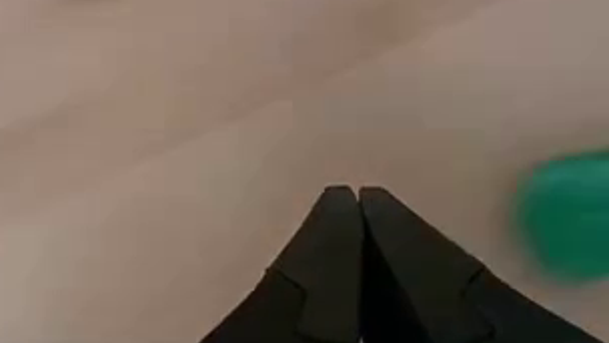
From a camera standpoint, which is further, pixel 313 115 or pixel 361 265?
pixel 313 115

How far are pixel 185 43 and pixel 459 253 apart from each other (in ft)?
0.215

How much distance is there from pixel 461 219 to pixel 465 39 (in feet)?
0.107

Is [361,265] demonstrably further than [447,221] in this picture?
No

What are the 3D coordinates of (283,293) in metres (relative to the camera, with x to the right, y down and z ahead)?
(-0.002, 0.013, 0.070)

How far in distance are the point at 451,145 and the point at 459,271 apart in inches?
1.81

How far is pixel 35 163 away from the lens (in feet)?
0.400

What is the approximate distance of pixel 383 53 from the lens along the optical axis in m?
0.117

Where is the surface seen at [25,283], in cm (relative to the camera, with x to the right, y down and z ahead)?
(-5.3, 2.1, 12.3)

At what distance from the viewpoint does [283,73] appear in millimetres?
118

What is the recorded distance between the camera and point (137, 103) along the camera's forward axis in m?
0.120

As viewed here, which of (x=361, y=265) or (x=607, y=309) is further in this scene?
(x=607, y=309)

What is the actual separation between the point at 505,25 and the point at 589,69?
0.055ft

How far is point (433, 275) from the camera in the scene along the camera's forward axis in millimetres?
75

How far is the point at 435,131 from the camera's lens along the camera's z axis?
0.386 feet

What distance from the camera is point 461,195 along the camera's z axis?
11.8cm

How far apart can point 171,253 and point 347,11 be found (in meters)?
0.055

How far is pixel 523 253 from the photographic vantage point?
0.117 m

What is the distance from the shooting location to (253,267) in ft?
0.397

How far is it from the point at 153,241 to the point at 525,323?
0.076 m

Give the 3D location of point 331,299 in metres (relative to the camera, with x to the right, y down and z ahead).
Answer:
(0.003, 0.013, 0.069)
